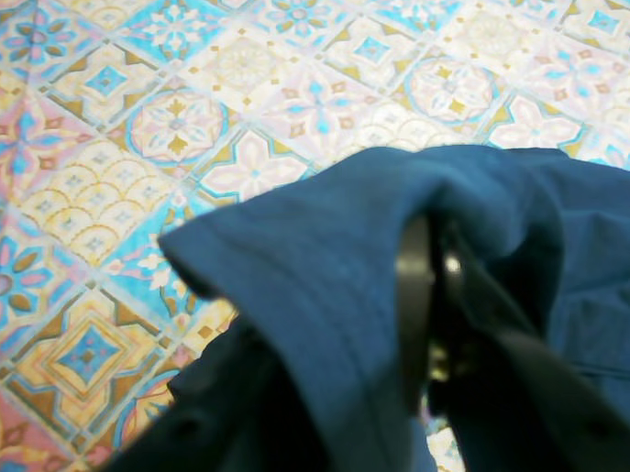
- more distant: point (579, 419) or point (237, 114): point (237, 114)
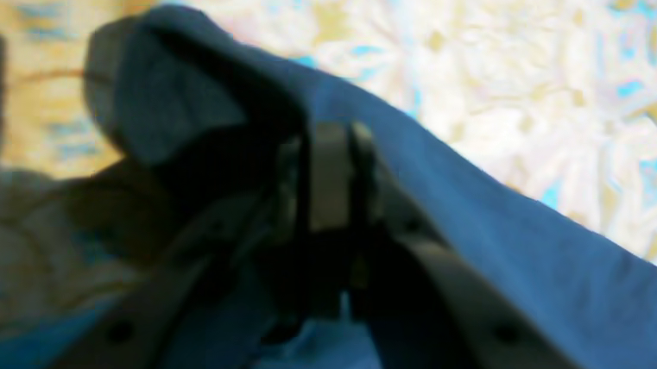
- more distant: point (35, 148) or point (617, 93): point (617, 93)
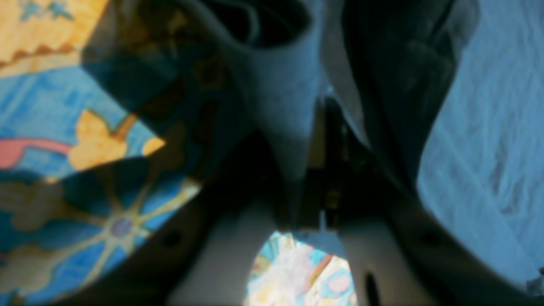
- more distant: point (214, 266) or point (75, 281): point (75, 281)
